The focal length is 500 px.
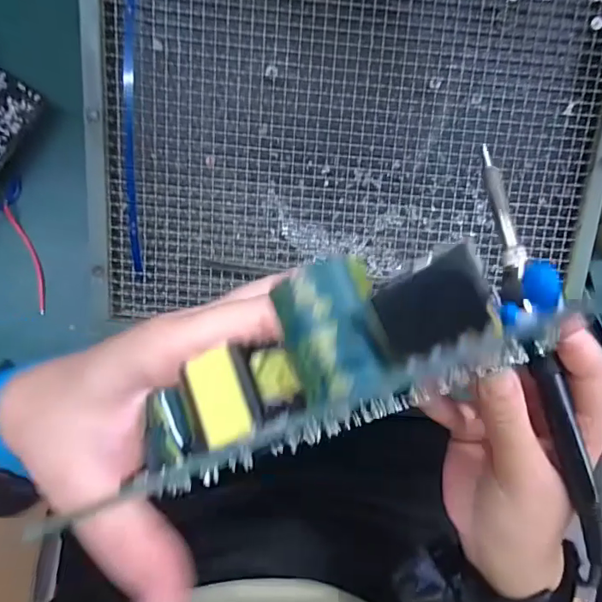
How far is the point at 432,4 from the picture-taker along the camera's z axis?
0.898ft

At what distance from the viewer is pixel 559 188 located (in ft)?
0.97

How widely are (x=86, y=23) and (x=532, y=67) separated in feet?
0.79

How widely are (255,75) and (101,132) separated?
3.56 inches

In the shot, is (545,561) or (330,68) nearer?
(545,561)

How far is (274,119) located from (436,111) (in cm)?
9.3

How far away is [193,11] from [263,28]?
0.04m

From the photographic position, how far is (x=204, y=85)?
0.28m

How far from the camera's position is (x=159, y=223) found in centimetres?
29.9

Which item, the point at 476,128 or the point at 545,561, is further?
the point at 476,128

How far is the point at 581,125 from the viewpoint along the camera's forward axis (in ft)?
0.94

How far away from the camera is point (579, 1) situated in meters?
0.27

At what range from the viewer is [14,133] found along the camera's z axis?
1.075ft

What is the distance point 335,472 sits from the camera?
16.78 inches

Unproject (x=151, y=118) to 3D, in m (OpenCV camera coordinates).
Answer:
(-0.082, -0.101, 0.285)

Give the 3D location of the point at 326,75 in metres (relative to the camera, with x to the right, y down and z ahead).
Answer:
(0.015, -0.125, 0.283)

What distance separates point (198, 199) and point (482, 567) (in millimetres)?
265

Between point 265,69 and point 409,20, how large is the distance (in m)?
0.08

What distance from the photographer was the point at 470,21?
275 millimetres

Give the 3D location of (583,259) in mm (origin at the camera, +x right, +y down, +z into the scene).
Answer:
(175, -25, 300)

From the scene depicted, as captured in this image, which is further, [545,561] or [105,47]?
[105,47]
